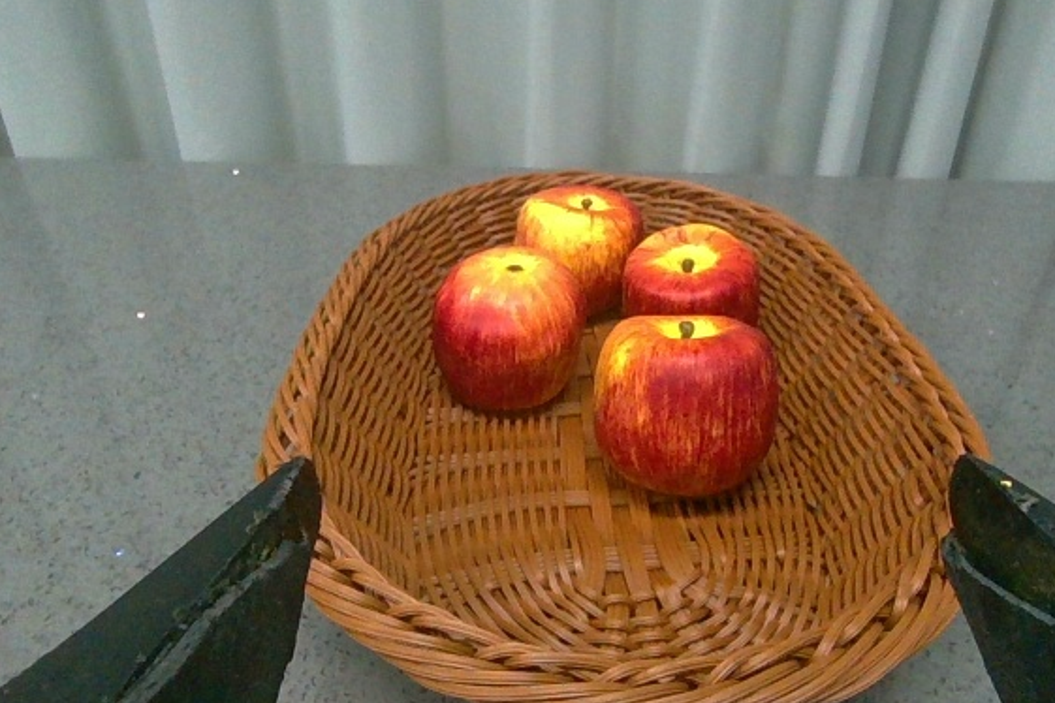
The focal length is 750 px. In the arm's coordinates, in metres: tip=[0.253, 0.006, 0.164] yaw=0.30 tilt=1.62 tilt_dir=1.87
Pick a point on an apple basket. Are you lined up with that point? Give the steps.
Apple basket: at (424, 621)
Where the gripper would land if it went straight down: below the image
Offset right in the image: about -0.038 m
Offset up in the image: about 0.044 m
Image right, in the arm's axes = (cos(yaw), sin(yaw)) = (cos(0.30), sin(0.30)) = (0.955, 0.296)
Image up, in the arm's axes = (-sin(yaw), cos(yaw)) = (-0.296, 0.955)
Move = offset right * image right + offset up * image up = -0.038 * (0.955, 0.296) + 0.044 * (-0.296, 0.955) = (-0.049, 0.031) m
Goal = tip + move = (0.253, 0.006) + (-0.049, 0.031) = (0.204, 0.037) m
Distance to move = sqrt((-0.049)^2 + 0.031^2) = 0.058 m
Lined up (within 0.02 m)? 0.058 >= 0.02, so no
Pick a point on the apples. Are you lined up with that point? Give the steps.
Apples: at (687, 399)
Where the gripper would land if it went straight down: below the image
Offset right in the image: about 0.040 m
Offset up in the image: about 0.136 m
Image right, in the arm's axes = (cos(yaw), sin(yaw)) = (cos(0.30), sin(0.30)) = (0.955, 0.296)
Image up, in the arm's axes = (-sin(yaw), cos(yaw)) = (-0.296, 0.955)
Move = offset right * image right + offset up * image up = 0.040 * (0.955, 0.296) + 0.136 * (-0.296, 0.955) = (-0.002, 0.142) m
Goal = tip + move = (0.253, 0.006) + (-0.002, 0.142) = (0.251, 0.148) m
Distance to move = sqrt((-0.002)^2 + 0.142^2) = 0.142 m
Lined up (within 0.02 m)? 0.142 >= 0.02, so no
